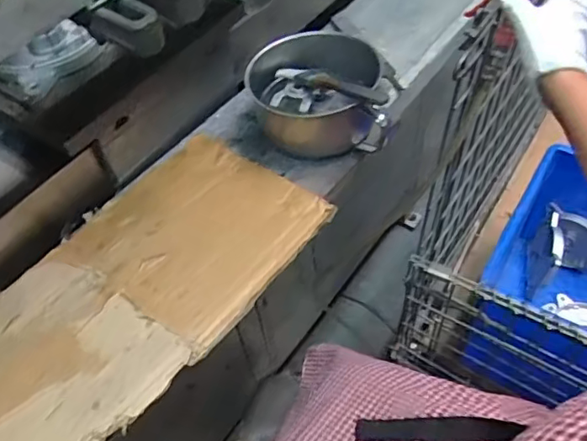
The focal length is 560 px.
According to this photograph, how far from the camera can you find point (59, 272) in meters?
0.559

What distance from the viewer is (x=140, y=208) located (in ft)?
1.968

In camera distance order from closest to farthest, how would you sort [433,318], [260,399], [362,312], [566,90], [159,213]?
1. [566,90]
2. [159,213]
3. [433,318]
4. [260,399]
5. [362,312]

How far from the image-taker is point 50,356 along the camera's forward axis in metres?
0.499

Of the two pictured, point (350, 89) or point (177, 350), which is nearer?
point (177, 350)

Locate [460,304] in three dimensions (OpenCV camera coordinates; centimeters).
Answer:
(27.5, 13.8, 92.2)

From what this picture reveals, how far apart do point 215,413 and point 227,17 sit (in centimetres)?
72.8

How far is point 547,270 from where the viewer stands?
1194 mm

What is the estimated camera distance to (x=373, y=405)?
0.632 m

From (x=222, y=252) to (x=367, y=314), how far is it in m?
0.871

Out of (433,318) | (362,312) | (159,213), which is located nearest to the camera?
(159,213)

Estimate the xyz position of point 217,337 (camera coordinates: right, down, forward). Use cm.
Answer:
(-6.9, 10.5, 50.4)

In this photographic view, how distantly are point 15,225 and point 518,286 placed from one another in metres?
1.010

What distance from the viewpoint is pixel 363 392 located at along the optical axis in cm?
65.2

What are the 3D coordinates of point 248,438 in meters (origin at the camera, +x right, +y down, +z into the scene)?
(-0.088, 0.425, 1.088)

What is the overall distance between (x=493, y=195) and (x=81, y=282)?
110.1 cm

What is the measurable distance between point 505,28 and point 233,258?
16.30 inches

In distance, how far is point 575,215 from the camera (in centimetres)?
118.3

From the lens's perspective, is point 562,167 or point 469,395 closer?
point 469,395

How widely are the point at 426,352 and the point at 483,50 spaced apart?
0.650 meters

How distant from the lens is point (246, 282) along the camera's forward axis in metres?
0.535

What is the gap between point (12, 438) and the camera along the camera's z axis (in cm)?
46.1

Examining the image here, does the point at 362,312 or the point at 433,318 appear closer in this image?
the point at 433,318
